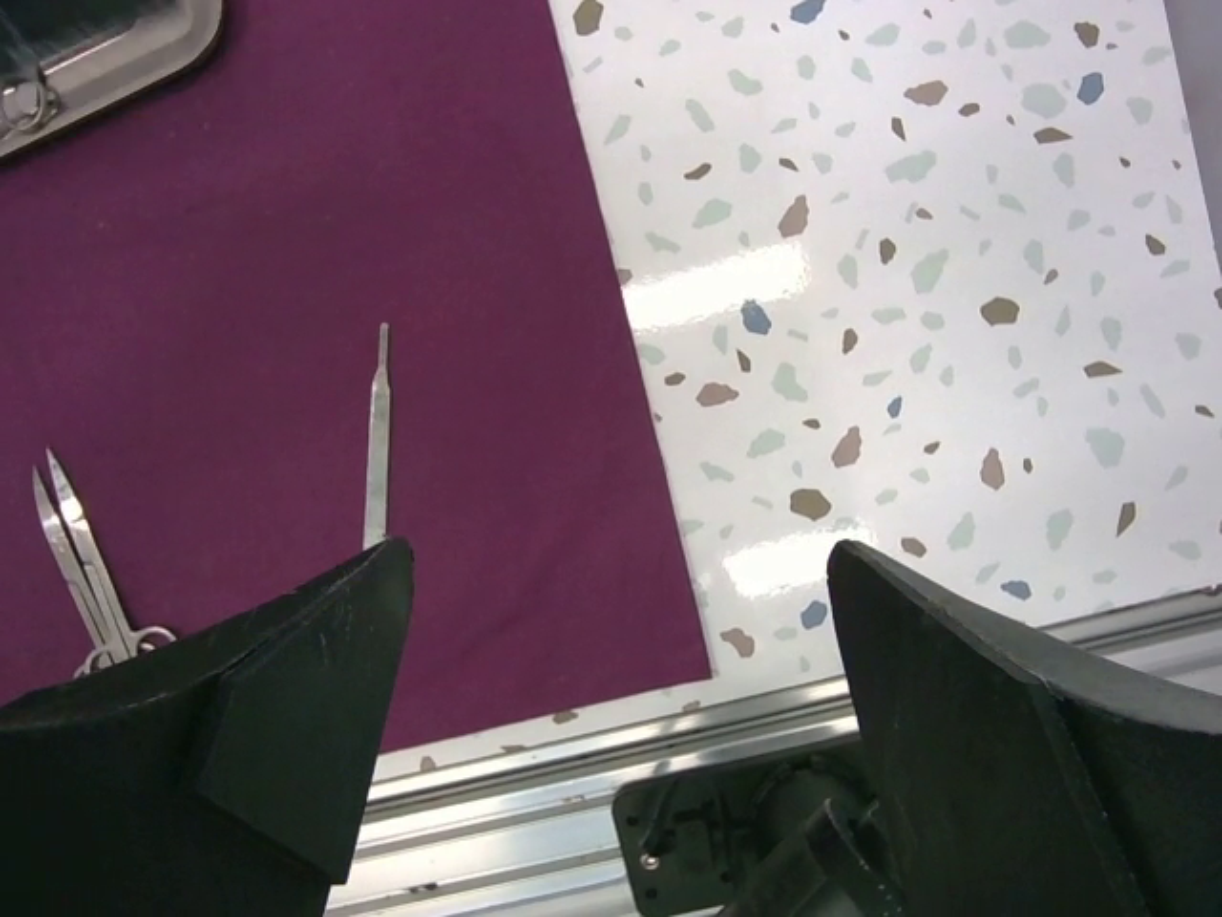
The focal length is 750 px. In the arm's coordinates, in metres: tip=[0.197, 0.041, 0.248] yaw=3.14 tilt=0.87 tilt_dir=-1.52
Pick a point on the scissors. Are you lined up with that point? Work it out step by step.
Scissors: at (65, 526)
Going straight down, the gripper lands at: (650, 504)
Offset right in the picture ≈ -0.311 m
Offset up in the picture ≈ -0.013 m
Picture right, in the arm's axes = (cos(yaw), sin(yaw)) = (cos(3.14), sin(3.14)) = (-1.000, 0.002)
Picture up, in the arm's axes = (-sin(yaw), cos(yaw)) = (-0.002, -1.000)
Move = offset right × picture right + offset up × picture up = -0.311 × (-1.000, 0.002) + (-0.013) × (-0.002, -1.000) = (0.311, 0.012) m
Target = tip + move = (0.197, 0.041) + (0.311, 0.012) = (0.508, 0.053) m
Length of the move = √(0.311² + 0.012²) = 0.311 m
Lined up (within 0.02 m)? 0.311 ≥ 0.02, so no
